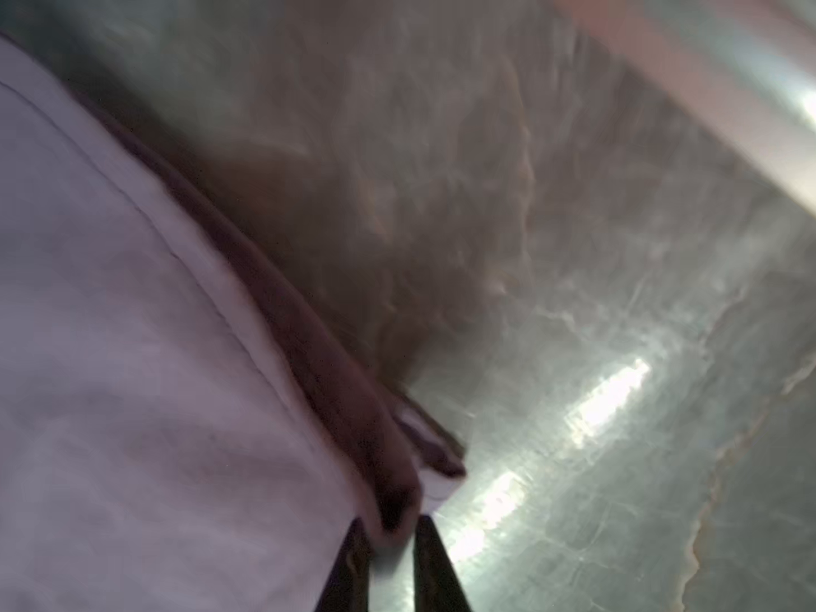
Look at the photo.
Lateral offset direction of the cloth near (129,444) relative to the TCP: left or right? left
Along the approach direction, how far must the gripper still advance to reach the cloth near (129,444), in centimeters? 4 centimeters
